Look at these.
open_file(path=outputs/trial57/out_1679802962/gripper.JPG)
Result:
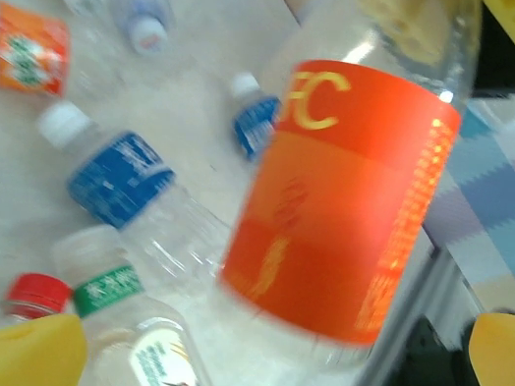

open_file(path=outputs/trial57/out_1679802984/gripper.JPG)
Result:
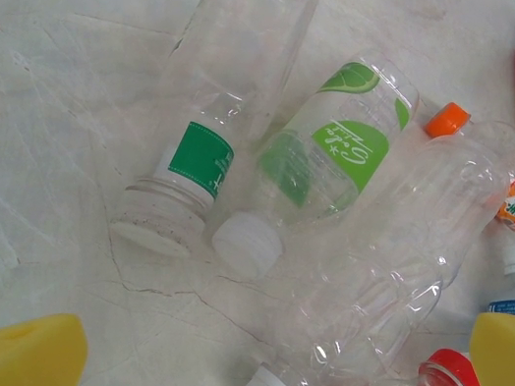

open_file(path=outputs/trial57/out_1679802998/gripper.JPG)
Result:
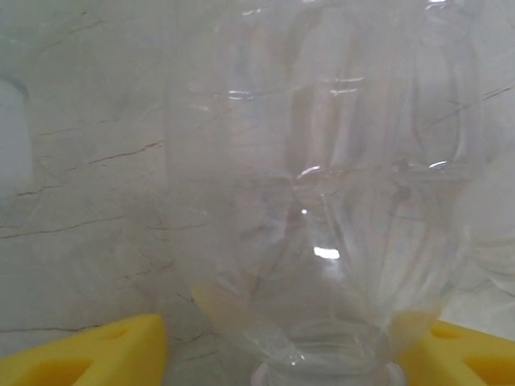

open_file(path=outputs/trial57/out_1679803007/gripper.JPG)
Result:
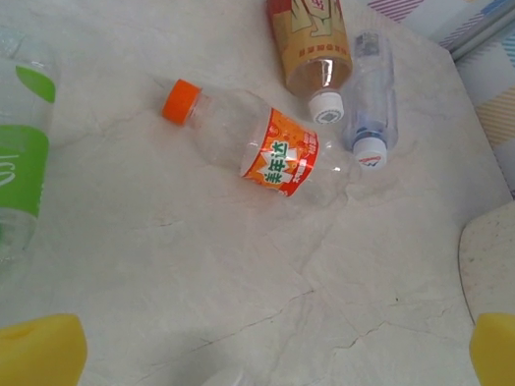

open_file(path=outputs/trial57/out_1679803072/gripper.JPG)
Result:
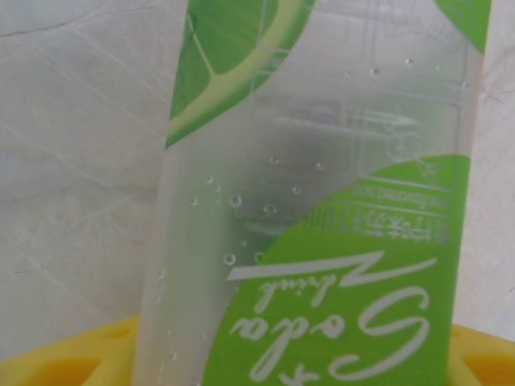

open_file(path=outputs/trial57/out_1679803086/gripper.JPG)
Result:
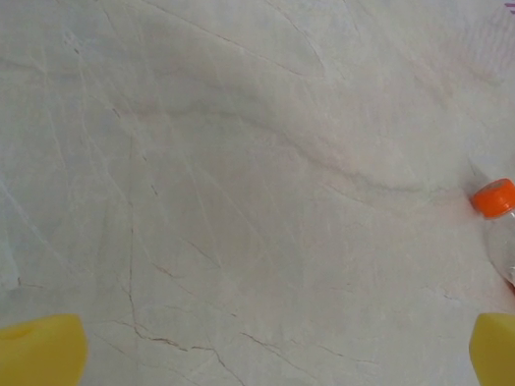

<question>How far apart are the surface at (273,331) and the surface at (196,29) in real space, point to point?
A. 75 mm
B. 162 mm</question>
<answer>B</answer>
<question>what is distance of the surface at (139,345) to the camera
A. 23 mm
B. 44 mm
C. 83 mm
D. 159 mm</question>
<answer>D</answer>
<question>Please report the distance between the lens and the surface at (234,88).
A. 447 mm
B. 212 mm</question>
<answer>B</answer>
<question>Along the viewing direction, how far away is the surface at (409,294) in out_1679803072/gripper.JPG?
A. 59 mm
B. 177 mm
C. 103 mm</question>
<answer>A</answer>
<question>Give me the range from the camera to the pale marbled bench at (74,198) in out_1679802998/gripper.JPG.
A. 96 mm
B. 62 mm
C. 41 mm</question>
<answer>A</answer>
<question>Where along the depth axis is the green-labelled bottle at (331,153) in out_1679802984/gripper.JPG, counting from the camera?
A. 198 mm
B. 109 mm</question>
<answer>A</answer>
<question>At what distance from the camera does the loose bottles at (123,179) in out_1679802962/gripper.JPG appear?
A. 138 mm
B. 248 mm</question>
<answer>B</answer>
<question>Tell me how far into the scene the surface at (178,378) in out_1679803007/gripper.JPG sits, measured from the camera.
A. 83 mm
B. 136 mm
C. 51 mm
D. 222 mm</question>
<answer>D</answer>
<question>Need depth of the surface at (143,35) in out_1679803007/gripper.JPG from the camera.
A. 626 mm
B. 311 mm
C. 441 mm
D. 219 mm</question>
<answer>B</answer>
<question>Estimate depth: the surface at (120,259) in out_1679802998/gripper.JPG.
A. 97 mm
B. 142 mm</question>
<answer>A</answer>
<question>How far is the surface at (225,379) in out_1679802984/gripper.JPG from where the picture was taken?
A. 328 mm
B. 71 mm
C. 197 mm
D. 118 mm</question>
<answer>C</answer>
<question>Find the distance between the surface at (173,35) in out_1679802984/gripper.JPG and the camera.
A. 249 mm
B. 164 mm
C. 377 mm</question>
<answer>A</answer>
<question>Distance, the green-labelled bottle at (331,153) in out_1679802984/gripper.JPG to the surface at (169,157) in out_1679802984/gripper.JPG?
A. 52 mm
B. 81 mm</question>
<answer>B</answer>
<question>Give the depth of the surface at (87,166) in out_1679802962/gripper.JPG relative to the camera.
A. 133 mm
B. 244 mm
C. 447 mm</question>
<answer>B</answer>
